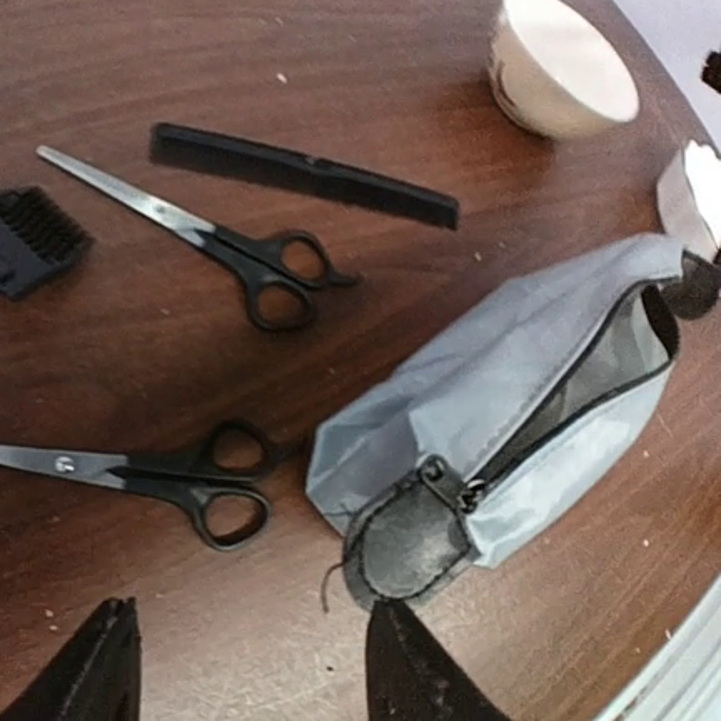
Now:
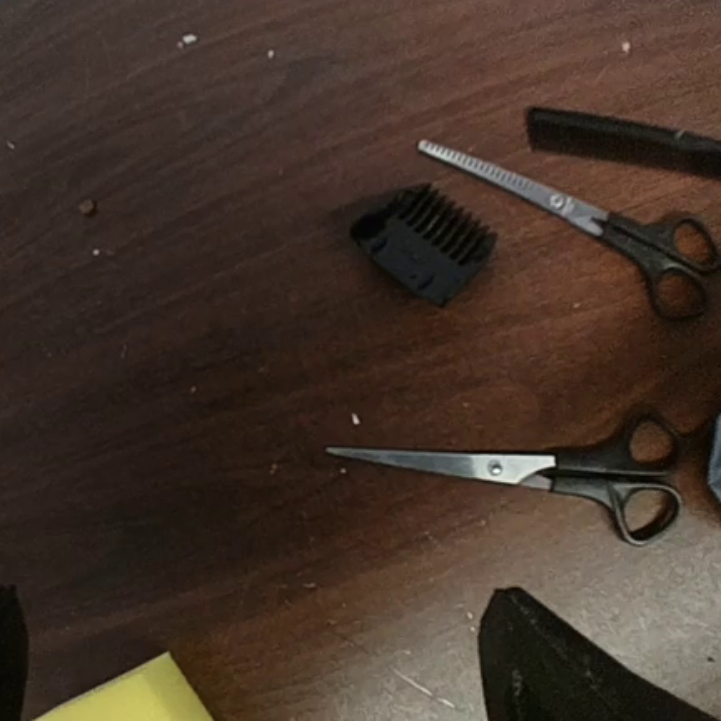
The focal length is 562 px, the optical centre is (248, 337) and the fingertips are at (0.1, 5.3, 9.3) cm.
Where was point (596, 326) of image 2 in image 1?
[185, 332]
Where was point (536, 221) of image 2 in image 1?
[138, 228]
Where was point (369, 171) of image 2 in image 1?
out of view
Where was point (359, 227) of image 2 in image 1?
out of view
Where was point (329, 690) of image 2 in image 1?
out of view
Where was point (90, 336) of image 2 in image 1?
out of view
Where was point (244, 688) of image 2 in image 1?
out of view
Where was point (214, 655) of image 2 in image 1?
out of view
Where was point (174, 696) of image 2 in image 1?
out of view
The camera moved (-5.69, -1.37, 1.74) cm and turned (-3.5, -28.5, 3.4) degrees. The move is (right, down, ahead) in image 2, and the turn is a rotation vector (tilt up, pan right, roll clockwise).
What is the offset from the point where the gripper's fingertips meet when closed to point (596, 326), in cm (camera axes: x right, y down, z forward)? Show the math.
In image 1: (185, 332)
Lens distortion: too large to triangulate
Estimated depth ≈ 20.7 cm
Right of the camera ≈ 14.7 cm
Down from the camera ≈ -0.5 cm
From the fingertips = (right, down, depth) − fingertips = (14.7, -0.5, 20.7) − (0.1, 5.3, 9.3) = (14.6, -5.8, 11.4) cm
Would closing now pinch that exact spot? no
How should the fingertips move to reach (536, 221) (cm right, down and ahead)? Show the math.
In image 1: (138, 228)
Lens distortion: too large to triangulate
Estimated depth ≈ 22.4 cm
Right of the camera ≈ 12.8 cm
Down from the camera ≈ -5.1 cm
From the fingertips = (right, down, depth) − fingertips = (12.8, -5.1, 22.4) − (0.1, 5.3, 9.3) = (12.7, -10.4, 13.1) cm
Would closing now pinch that exact spot? no
